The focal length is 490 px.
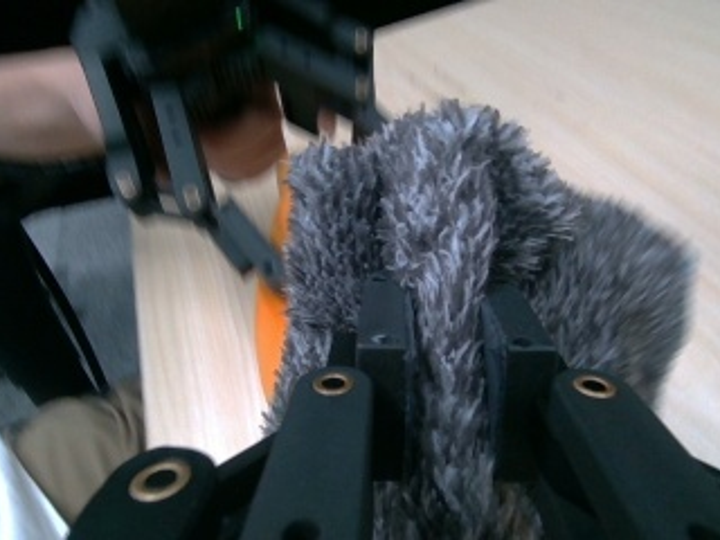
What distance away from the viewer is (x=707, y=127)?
1.071 feet

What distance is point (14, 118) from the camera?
0.930ft

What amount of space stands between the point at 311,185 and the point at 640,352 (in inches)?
2.89

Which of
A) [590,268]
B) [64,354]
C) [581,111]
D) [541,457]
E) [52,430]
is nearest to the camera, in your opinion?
[541,457]

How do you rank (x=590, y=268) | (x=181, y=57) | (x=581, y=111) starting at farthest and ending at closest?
1. (x=581, y=111)
2. (x=181, y=57)
3. (x=590, y=268)

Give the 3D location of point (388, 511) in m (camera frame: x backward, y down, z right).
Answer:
(-0.078, 0.039, 0.005)

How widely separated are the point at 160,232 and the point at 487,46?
34.6 centimetres

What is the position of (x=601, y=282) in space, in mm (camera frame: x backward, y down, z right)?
(-95, 2, 48)

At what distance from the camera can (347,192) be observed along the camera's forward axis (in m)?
0.09

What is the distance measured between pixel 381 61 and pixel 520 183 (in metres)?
0.44

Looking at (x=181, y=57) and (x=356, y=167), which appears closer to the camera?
(x=356, y=167)

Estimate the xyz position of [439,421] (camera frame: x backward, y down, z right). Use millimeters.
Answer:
(-77, 24, 13)

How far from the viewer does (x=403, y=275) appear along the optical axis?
8.8cm

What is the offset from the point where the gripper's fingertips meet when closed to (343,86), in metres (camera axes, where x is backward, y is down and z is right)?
(-0.071, -0.075, -0.021)

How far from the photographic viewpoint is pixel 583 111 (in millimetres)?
365

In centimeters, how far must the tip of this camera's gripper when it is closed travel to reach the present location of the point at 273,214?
25.3

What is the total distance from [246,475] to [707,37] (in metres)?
0.52

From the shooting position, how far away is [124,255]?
1463 mm

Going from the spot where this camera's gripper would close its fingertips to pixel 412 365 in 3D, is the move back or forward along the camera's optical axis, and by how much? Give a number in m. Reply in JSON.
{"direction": "back", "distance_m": 0.033}

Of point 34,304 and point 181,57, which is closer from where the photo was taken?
point 181,57

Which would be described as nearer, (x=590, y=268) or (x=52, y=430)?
(x=590, y=268)

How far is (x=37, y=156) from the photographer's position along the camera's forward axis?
307 millimetres

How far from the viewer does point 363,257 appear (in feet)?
0.31

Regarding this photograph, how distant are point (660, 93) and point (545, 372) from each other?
1.271ft

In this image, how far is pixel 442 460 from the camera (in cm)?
7.6

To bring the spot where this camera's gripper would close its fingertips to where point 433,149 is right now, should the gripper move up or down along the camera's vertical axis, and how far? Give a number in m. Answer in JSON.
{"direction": "up", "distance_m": 0.028}

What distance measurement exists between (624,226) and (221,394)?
21.4cm
